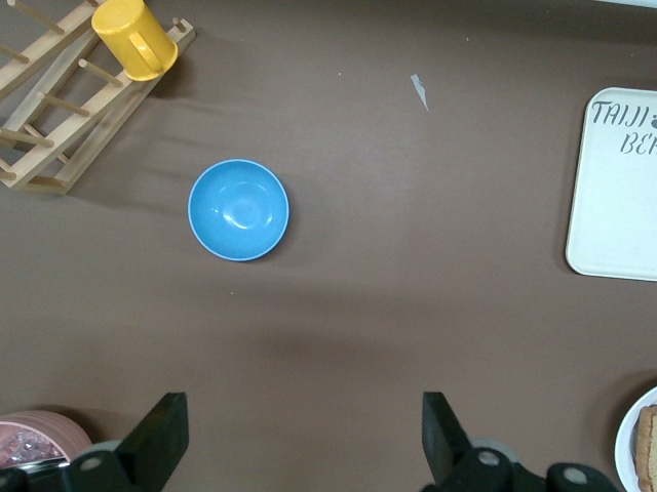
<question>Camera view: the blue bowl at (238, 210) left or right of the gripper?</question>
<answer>Left</answer>
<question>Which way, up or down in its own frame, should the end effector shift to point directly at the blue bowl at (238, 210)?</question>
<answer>Up</answer>
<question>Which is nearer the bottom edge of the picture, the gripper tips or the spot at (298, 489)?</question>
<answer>The spot at (298, 489)</answer>
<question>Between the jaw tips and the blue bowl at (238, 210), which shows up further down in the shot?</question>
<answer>The jaw tips</answer>
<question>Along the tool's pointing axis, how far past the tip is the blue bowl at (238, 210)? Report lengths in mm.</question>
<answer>408 mm</answer>
